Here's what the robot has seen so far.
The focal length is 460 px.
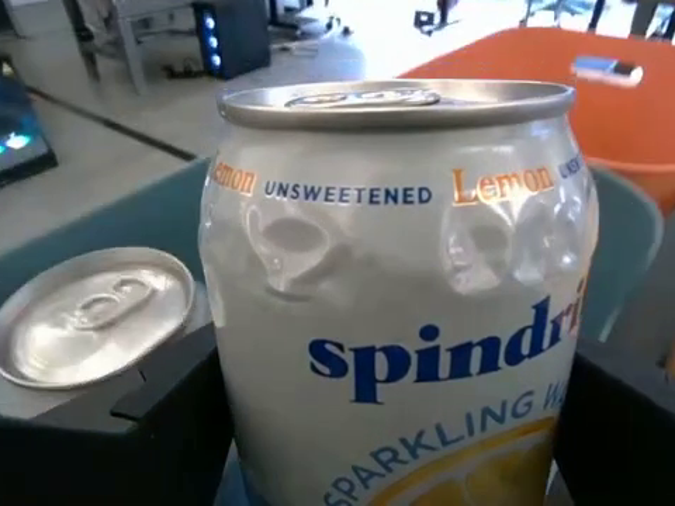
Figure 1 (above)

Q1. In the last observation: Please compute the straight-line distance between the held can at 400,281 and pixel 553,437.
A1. 48 mm.

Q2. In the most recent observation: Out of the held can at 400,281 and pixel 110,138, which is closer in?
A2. The held can at 400,281.

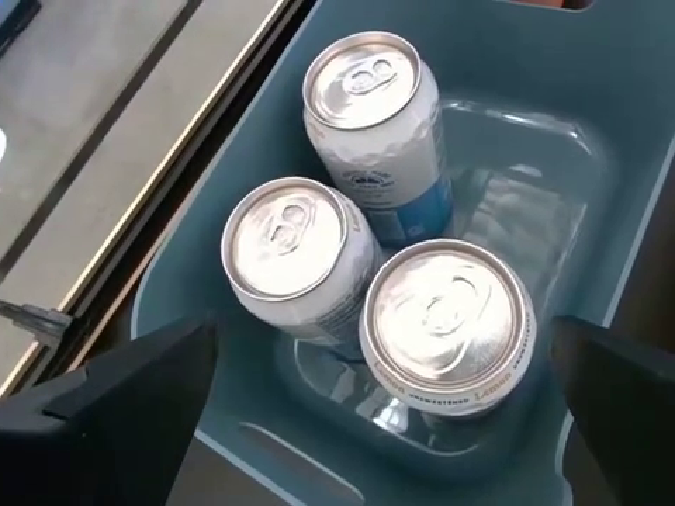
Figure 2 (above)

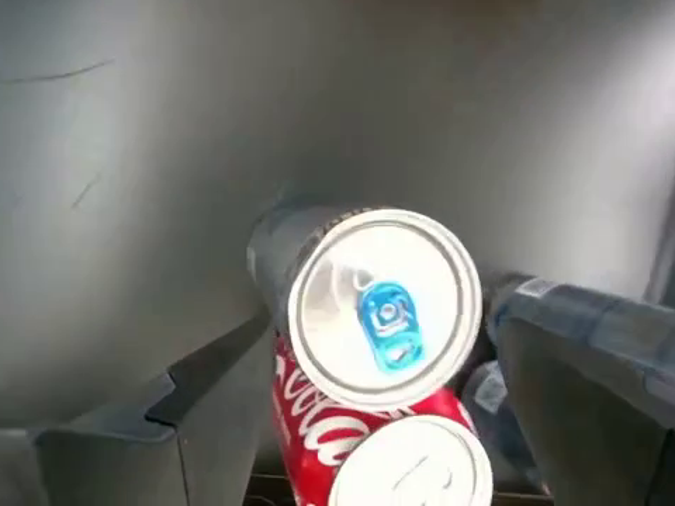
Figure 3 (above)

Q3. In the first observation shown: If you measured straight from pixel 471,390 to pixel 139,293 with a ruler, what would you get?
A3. 110 mm.

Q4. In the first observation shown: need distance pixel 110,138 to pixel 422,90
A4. 2810 mm.

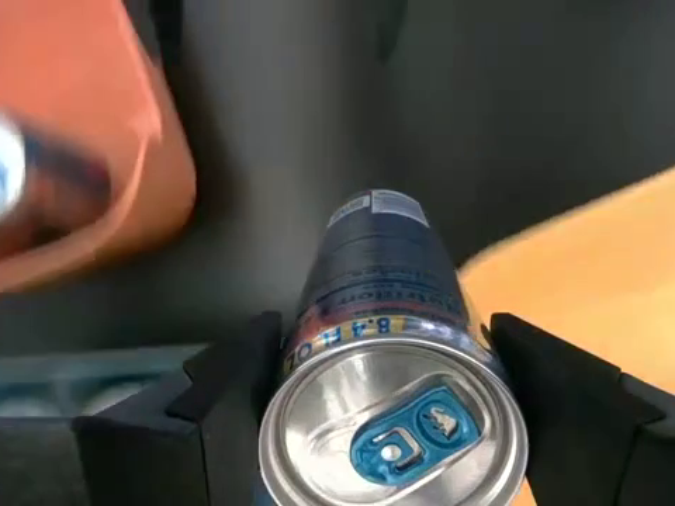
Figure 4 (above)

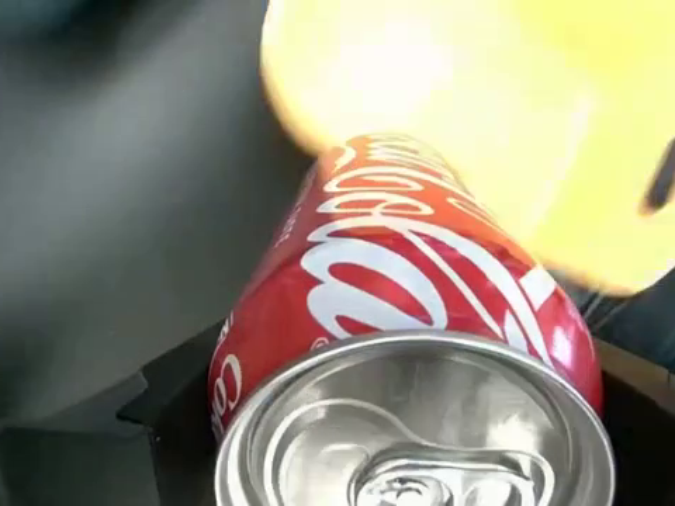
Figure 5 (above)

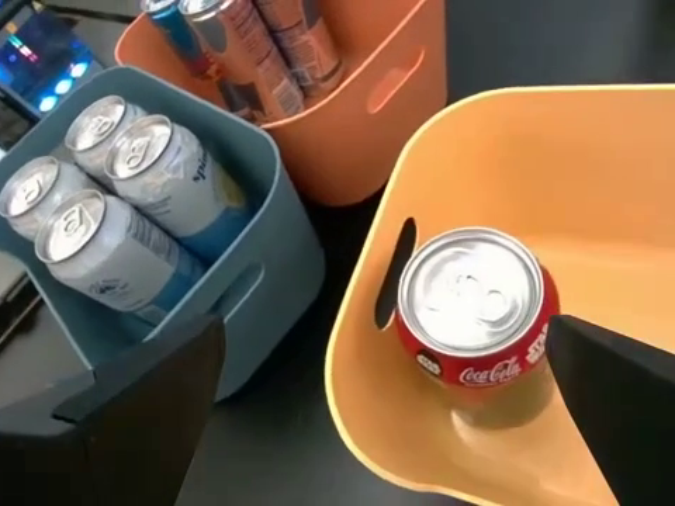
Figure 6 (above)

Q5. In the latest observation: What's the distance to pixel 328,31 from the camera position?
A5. 427 mm.

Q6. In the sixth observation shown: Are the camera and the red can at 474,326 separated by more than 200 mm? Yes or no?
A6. No.

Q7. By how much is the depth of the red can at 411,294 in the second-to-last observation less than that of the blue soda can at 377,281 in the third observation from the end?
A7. 25 mm.

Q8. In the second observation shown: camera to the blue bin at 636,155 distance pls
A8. 251 mm.

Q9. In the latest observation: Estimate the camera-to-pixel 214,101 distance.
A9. 455 mm.

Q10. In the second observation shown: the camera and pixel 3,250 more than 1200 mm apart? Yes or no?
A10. Yes.

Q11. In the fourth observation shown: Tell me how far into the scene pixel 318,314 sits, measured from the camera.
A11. 87 mm.

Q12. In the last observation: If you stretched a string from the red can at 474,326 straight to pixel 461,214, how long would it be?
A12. 114 mm.

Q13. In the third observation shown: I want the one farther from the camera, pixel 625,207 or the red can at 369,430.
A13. Pixel 625,207.

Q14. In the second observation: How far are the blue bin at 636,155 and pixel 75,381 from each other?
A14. 286 mm.

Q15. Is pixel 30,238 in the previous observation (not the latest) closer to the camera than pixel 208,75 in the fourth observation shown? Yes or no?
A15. Yes.

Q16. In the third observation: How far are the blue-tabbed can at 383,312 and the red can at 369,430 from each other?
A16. 39 mm.

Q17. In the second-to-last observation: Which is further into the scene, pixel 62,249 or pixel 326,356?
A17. Pixel 62,249.

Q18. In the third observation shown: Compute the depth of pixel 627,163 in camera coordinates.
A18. 295 mm.

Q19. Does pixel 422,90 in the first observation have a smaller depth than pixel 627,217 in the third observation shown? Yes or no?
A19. Yes.

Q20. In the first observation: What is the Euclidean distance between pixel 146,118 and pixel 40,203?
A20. 931 mm.

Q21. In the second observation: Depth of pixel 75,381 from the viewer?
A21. 70 mm.

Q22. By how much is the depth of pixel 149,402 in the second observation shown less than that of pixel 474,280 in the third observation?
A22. 44 mm.

